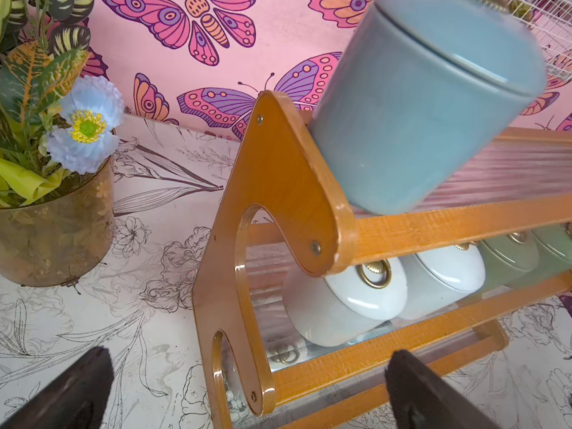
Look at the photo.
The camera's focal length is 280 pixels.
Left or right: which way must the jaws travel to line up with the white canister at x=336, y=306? Easy: right.
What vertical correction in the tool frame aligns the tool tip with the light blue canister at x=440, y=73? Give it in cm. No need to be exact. Move the gripper 8 centimetres up.
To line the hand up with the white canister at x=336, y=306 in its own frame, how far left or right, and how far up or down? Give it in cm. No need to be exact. Move 6 centimetres right and 6 centimetres down.
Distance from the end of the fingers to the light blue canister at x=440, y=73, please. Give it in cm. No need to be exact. approx 11 centimetres
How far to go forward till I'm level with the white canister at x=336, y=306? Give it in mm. Something like 84 millimetres.
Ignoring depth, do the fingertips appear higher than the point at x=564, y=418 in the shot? Yes.
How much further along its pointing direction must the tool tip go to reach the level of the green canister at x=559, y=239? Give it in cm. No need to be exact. Still 19 centimetres.
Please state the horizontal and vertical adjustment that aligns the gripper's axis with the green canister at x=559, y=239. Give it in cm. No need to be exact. It's 33 centimetres right and 8 centimetres down.
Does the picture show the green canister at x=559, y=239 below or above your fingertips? In the picture, the green canister at x=559, y=239 is above the fingertips.
